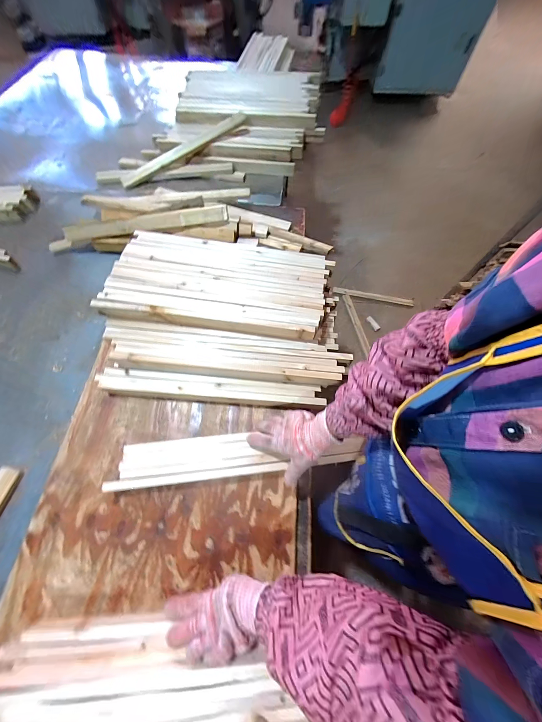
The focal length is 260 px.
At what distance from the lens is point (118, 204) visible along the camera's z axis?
811 millimetres

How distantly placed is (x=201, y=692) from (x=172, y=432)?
0.389m

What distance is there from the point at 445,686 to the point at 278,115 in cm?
147.7

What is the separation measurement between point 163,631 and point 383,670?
374mm

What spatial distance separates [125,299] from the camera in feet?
1.895

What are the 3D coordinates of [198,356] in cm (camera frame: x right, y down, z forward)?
(-15.8, -1.0, 56.4)

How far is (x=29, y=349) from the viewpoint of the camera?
0.667 m

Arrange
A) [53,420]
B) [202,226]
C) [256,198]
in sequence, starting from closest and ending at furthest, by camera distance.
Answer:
[53,420] → [202,226] → [256,198]

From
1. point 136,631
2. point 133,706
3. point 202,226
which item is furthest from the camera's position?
point 202,226

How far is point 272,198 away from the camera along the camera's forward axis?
913 mm

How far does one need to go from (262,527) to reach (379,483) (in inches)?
9.62

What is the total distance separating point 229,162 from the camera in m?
0.977

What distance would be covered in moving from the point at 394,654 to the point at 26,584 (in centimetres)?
60.9

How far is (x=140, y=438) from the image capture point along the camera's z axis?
565 mm

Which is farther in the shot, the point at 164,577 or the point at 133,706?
the point at 164,577

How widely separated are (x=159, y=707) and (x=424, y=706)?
381mm

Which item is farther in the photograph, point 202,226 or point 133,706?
point 202,226

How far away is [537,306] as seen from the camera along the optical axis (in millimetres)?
172

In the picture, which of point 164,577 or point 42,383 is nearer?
point 164,577

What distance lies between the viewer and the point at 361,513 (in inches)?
17.07

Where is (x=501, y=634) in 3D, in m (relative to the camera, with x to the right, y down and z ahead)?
(0.153, 0.181, 0.172)

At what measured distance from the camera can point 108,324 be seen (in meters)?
0.588

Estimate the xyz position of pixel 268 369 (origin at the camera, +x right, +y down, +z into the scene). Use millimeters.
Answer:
(-5, 19, 554)
